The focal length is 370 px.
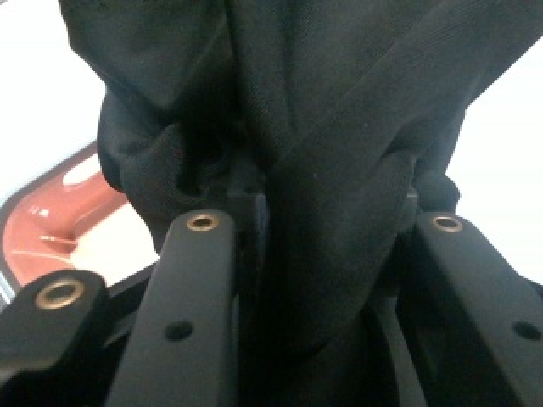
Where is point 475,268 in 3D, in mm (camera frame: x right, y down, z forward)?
(38, 12, 66)

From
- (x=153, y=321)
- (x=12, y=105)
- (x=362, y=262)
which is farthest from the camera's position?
(x=12, y=105)

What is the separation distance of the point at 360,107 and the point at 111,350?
65 millimetres

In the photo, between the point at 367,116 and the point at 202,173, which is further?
the point at 202,173

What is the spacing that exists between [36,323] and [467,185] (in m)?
0.36

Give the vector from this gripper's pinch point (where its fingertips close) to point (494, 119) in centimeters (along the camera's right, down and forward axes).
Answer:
(21.2, -7.8, 24.7)

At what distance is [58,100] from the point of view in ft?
1.08

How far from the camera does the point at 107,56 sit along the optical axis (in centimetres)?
9.0

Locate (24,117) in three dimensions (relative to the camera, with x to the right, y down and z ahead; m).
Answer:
(-0.215, -0.075, 0.324)

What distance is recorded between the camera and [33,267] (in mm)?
252

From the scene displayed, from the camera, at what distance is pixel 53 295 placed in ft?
0.21

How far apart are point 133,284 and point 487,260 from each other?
0.230 ft

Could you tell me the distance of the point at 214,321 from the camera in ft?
0.18

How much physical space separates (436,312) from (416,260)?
0.01 metres

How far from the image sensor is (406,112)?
7.4 cm

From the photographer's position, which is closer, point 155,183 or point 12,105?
point 155,183

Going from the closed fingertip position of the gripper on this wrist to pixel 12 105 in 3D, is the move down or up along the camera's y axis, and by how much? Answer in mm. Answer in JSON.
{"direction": "up", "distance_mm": 81}

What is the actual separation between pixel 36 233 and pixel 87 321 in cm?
25.2

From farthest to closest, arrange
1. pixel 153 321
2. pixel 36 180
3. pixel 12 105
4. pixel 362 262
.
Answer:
pixel 12 105 → pixel 36 180 → pixel 362 262 → pixel 153 321

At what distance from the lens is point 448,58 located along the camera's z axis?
0.07m

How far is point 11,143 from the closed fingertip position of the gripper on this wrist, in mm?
315

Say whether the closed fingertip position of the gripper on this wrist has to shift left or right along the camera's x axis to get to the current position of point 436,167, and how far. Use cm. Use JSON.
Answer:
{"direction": "right", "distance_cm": 3.9}

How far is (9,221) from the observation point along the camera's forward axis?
0.774 ft

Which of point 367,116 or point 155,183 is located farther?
point 155,183

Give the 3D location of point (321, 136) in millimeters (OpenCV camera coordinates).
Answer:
(10, -13, 73)

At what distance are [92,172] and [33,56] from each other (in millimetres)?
153

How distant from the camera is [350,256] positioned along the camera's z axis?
0.260ft
